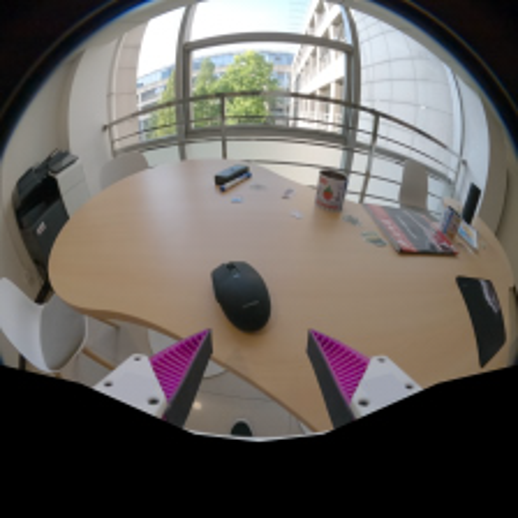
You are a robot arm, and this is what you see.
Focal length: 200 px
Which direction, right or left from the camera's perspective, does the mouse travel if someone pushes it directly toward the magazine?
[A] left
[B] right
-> B
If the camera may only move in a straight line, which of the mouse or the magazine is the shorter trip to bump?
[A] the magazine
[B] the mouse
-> B
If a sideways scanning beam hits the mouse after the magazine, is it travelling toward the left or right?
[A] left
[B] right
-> A
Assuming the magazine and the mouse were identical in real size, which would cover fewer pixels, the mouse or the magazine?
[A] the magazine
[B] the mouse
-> A
